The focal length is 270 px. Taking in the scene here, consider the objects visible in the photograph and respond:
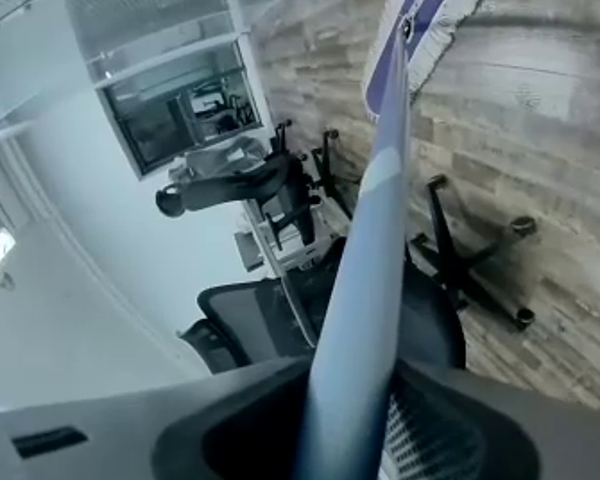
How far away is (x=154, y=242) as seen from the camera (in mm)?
3643

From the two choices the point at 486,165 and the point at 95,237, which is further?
the point at 95,237

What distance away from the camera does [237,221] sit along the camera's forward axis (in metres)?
3.98

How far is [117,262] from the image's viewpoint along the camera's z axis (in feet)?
11.54

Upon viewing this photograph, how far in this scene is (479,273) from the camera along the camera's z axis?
104.5cm

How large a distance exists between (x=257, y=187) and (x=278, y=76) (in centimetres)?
155.0

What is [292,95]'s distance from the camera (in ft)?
7.80

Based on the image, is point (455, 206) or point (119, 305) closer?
point (455, 206)

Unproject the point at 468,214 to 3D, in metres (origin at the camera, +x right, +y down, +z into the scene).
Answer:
(0.687, -0.104, 0.970)

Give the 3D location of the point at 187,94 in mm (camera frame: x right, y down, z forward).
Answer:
(-1596, -1966, 3358)

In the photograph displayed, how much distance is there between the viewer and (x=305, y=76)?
1886mm

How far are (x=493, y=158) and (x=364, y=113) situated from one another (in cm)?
82.7

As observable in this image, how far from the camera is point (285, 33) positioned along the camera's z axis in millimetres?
1854

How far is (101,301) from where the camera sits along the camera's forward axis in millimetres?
3557

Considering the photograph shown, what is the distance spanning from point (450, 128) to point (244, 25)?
3.07 metres

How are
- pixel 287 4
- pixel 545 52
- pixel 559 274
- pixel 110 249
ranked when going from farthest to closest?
pixel 110 249 > pixel 287 4 > pixel 559 274 > pixel 545 52

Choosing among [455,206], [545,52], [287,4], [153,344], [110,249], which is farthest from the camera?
[153,344]

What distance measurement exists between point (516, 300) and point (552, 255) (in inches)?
12.07

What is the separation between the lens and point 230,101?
11.913 feet

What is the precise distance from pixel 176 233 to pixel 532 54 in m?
4.03

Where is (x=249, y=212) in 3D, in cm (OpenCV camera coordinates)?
(-57.4, -31.3, 308.1)

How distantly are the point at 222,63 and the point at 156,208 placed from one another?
2.18 m
